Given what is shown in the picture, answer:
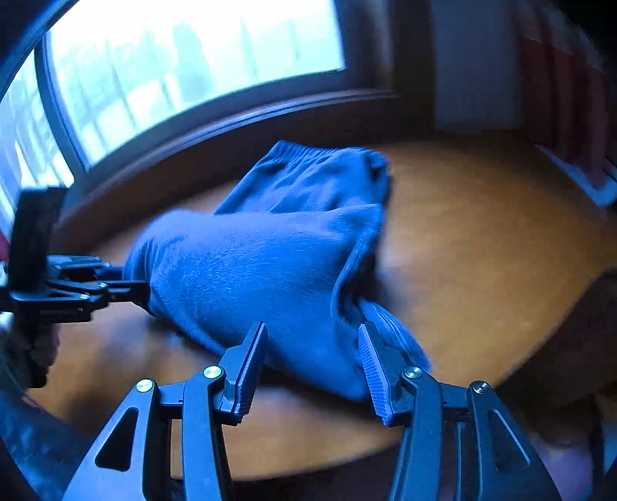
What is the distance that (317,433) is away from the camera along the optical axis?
138 millimetres

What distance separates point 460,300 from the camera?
184 millimetres

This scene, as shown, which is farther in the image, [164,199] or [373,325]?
[164,199]

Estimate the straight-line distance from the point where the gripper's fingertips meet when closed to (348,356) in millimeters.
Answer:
26

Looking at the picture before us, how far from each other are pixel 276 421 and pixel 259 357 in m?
0.10

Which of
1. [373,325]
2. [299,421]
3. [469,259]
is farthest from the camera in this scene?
[469,259]

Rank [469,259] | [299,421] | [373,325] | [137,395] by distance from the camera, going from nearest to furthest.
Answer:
1. [137,395]
2. [373,325]
3. [299,421]
4. [469,259]

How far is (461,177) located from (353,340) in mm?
340

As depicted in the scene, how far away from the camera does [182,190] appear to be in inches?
16.44

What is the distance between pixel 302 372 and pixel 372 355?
52 millimetres

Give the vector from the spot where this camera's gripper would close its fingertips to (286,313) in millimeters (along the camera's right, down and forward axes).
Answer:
(-14, -7, 2)

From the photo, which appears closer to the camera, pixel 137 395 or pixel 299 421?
pixel 137 395

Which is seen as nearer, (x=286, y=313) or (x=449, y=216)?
(x=286, y=313)

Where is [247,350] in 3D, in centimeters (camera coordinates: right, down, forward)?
(-2.5, 3.6, 8.9)

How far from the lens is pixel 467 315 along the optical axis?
0.17 m

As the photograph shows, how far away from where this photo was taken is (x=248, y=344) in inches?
3.69

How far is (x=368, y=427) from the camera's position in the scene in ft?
0.44

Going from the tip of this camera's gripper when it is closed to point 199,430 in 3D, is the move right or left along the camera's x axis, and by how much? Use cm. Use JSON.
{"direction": "left", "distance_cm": 3.1}

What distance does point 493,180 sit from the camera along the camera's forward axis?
295 millimetres

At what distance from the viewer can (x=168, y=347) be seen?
19.8 centimetres

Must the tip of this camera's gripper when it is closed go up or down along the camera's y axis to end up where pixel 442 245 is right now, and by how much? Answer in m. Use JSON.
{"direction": "up", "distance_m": 0.054}

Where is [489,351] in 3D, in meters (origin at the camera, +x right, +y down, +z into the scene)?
(0.153, 0.076, 0.147)

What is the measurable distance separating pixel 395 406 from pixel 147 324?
0.877 feet

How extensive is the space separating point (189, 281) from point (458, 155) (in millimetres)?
477

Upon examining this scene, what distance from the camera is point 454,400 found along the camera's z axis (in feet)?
0.20

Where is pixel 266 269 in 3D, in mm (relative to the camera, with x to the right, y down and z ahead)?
(-25, 4, 137)

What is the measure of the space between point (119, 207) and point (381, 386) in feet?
1.85
